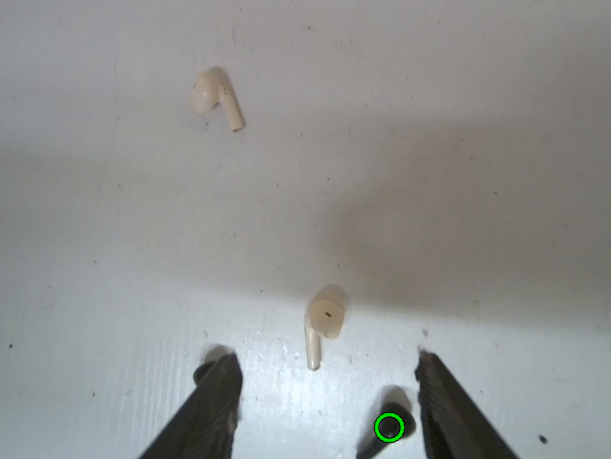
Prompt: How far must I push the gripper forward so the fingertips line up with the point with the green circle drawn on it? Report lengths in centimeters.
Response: 2.3 centimeters

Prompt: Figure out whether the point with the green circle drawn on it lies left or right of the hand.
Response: Right

